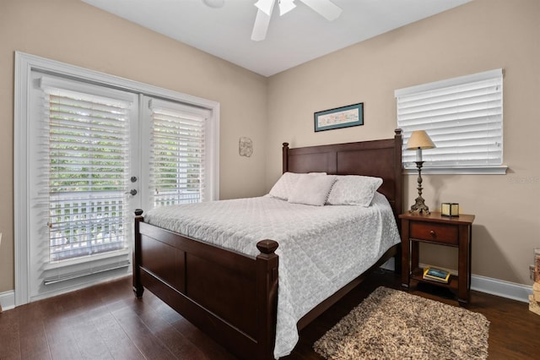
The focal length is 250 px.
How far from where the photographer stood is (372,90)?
3.06 meters

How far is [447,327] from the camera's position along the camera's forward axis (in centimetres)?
174

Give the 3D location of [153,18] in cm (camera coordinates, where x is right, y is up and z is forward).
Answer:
(-122, 170, 269)

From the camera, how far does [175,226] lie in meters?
1.87

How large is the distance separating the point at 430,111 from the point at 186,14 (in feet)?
8.91

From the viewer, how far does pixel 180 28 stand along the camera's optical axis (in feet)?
9.40

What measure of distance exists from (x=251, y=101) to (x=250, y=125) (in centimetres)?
37

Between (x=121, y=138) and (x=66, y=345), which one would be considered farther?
(x=121, y=138)

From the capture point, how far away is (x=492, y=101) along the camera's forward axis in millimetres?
2312

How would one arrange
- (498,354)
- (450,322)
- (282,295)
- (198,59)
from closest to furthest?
(282,295) → (498,354) → (450,322) → (198,59)

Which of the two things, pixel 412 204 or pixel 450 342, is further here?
pixel 412 204

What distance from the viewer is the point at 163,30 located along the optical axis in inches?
115

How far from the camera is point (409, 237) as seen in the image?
7.73 ft

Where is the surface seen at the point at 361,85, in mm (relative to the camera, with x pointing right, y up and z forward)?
(1136, 1167, 3162)

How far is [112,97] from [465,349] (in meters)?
3.51

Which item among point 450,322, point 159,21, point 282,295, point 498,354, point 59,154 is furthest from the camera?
point 159,21

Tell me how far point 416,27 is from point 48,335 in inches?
165

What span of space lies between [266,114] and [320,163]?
1.42 meters

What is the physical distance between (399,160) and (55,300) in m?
3.55

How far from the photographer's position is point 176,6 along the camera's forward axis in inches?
98.3

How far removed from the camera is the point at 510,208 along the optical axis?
224cm

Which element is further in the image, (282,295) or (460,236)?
(460,236)

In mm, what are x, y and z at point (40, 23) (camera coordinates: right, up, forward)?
(-1985, 1356, 2209)
